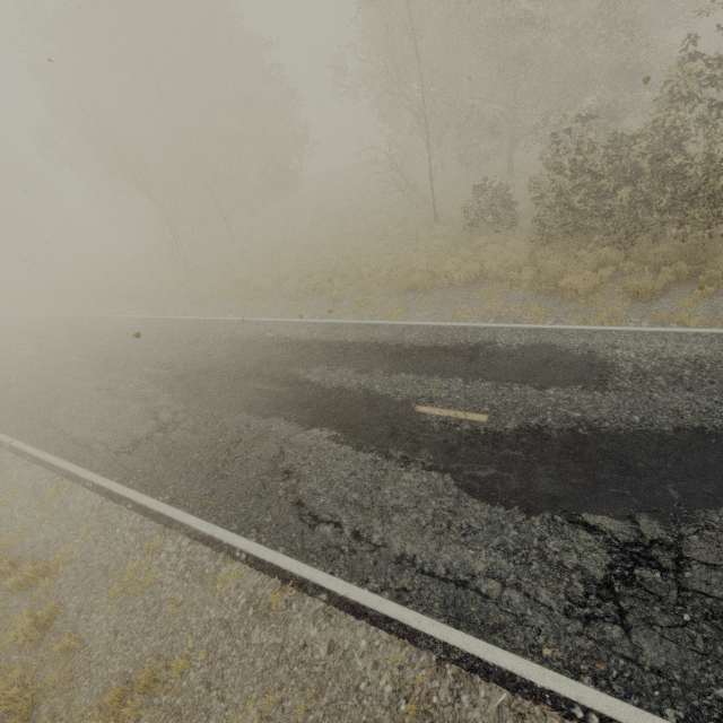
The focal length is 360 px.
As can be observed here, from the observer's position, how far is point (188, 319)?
1573 cm

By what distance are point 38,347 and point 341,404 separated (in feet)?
56.6

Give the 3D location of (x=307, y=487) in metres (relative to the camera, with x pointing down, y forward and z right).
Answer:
(2.36, 6.76, -1.00)

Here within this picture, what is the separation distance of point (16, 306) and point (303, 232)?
74.1 feet

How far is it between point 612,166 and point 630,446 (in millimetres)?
9630

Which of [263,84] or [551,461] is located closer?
[551,461]

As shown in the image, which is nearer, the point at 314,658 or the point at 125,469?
the point at 314,658

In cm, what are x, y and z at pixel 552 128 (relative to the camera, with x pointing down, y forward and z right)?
(-1146, 1777, 941)

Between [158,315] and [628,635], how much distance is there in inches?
757

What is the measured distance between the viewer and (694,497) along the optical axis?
4.98m

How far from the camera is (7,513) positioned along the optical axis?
8539mm

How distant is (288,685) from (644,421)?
21.9ft

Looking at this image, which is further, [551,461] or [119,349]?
[119,349]

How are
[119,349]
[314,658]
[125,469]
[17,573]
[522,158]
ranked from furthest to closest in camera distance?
[522,158]
[119,349]
[125,469]
[17,573]
[314,658]

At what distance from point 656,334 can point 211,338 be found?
13.1m

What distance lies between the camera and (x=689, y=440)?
5660 millimetres

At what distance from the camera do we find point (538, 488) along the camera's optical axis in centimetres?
563

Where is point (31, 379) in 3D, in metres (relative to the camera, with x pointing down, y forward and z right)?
(0.69, 14.20, -12.98)

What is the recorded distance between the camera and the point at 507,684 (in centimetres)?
406

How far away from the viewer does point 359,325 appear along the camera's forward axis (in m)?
11.5

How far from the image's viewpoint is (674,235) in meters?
9.09

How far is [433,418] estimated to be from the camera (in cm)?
734

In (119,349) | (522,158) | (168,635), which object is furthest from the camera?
(522,158)
